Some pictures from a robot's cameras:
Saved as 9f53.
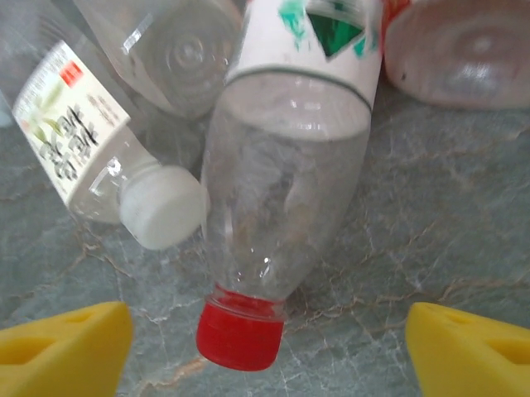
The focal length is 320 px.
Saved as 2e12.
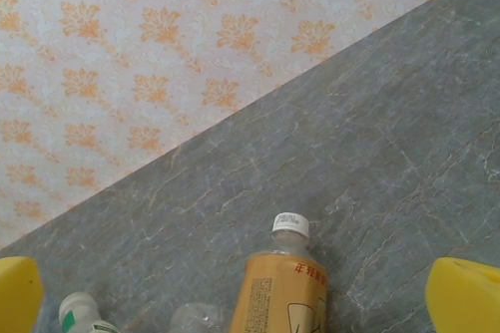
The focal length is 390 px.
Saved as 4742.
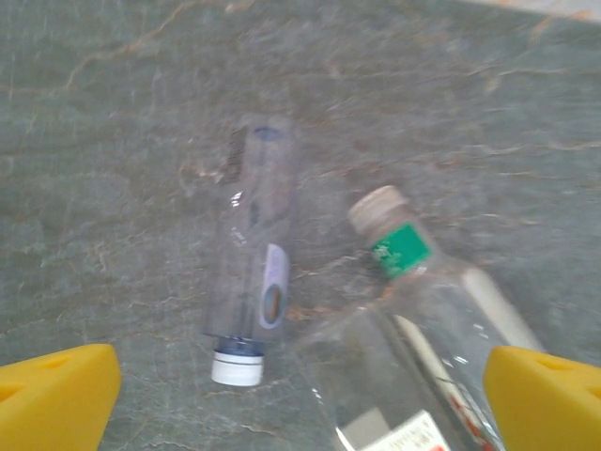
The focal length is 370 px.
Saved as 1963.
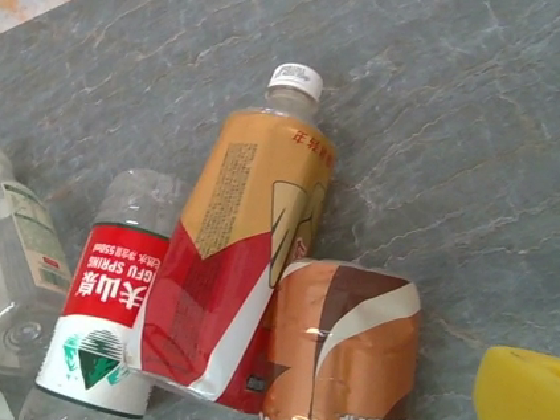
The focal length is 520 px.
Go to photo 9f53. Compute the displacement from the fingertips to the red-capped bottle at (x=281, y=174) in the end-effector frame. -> 0.4 cm to the right, 3.0 cm up, 3.7 cm forward.
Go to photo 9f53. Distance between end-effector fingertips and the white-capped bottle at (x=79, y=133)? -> 13.2 cm.
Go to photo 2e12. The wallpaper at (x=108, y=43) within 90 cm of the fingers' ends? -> Yes.
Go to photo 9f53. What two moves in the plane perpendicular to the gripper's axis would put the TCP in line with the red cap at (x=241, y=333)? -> 1.0 cm to the left, 1.8 cm down.
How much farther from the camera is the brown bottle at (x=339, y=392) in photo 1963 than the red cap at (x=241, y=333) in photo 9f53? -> 7.9 cm.
